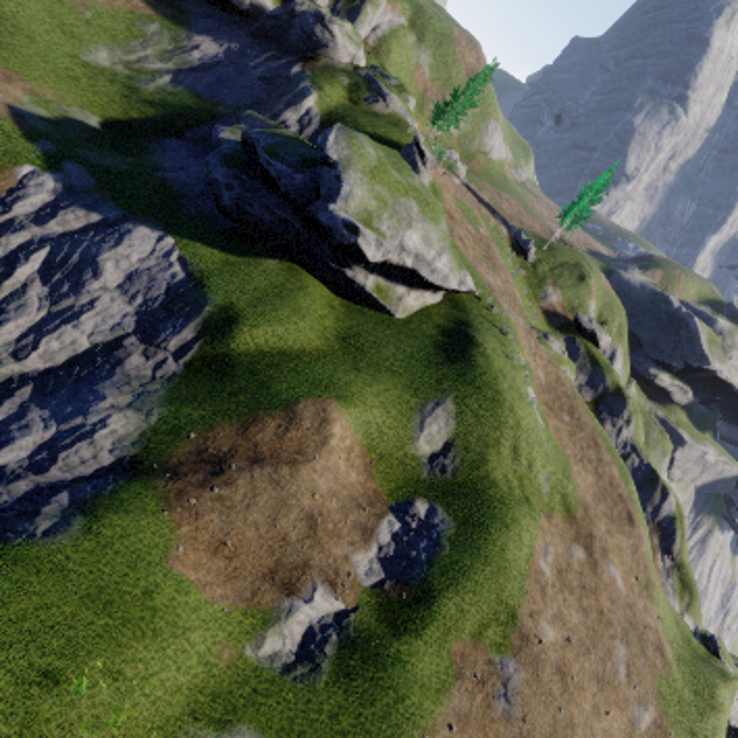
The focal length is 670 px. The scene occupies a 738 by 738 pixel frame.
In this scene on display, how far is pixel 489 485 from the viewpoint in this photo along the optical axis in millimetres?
32339

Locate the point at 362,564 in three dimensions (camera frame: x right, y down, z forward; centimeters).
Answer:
(-10, 780, 2668)

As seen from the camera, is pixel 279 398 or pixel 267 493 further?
pixel 279 398

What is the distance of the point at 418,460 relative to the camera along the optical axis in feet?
106

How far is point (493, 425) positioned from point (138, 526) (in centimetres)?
1825

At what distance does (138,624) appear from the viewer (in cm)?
2010

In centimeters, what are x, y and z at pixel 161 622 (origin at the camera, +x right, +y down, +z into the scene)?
(-593, 746, 2050)

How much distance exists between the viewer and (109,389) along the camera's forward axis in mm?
29516

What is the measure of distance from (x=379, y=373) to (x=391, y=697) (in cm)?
1634

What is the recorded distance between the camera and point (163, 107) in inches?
1905

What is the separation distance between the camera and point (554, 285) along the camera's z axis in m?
60.8

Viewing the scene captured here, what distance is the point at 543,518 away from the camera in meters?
32.7

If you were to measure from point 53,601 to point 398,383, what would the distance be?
18613 mm

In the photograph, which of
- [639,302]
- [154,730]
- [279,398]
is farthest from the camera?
[639,302]

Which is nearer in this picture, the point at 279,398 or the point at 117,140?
the point at 279,398

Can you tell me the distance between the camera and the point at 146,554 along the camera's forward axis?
22.2m

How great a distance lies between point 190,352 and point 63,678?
16.2 metres

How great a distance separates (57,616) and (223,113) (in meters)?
38.5

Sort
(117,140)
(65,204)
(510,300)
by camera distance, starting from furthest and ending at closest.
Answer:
1. (510,300)
2. (117,140)
3. (65,204)

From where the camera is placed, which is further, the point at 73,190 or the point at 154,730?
the point at 73,190

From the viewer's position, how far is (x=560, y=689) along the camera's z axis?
25.5 m

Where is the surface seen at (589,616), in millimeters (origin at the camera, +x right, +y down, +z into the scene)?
(10407, 11625, 29811)

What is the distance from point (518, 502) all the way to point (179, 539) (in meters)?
16.2
